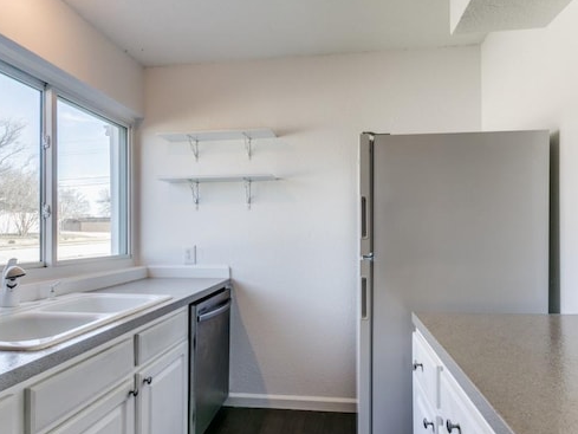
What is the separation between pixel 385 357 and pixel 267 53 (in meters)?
2.06

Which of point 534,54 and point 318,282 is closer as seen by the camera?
point 534,54

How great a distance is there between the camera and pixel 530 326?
1118 millimetres

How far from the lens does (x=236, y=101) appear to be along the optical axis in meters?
2.58

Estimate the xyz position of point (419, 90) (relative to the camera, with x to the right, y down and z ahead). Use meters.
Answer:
(0.88, -0.85, 2.38)

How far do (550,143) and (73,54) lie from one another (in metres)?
2.44

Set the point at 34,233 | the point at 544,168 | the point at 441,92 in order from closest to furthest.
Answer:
the point at 544,168 → the point at 34,233 → the point at 441,92

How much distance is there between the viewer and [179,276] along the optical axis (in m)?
2.58

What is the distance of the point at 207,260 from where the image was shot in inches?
101

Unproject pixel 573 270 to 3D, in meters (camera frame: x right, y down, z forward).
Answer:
(1.09, 0.20, 1.30)

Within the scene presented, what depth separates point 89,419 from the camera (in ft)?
3.81

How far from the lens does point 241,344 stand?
2.49 meters

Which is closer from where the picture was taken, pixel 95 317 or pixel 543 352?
pixel 543 352

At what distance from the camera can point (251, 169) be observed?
253 cm

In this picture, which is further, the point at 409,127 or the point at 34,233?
the point at 409,127

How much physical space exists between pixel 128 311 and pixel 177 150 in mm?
1484

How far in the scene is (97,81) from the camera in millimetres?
2225

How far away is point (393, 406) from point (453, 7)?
181cm

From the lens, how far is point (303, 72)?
8.22ft

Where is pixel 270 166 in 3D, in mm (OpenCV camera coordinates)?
(-128, -353, 2507)

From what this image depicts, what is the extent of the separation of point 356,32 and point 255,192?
1.20 metres

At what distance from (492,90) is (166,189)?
2274 millimetres

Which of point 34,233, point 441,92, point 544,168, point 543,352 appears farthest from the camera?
point 441,92
